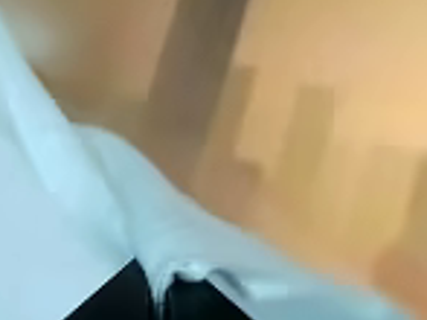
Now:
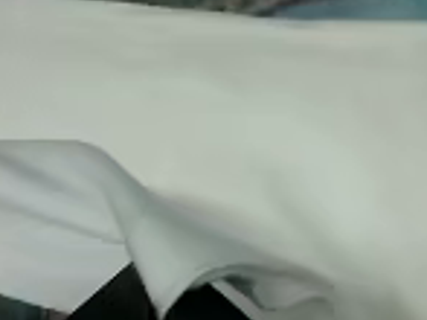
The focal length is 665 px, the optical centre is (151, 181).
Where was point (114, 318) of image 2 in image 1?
on the gripper
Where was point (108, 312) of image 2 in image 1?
on the gripper
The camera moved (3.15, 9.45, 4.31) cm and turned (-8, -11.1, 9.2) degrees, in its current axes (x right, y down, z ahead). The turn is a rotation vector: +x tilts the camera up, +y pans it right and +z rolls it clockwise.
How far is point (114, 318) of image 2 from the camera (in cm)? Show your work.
In image 1: it moves with the camera, so can't triangulate
Depth ~ 14.7 cm
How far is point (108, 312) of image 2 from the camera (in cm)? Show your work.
In image 1: it moves with the camera, so can't triangulate
Depth ~ 14.9 cm
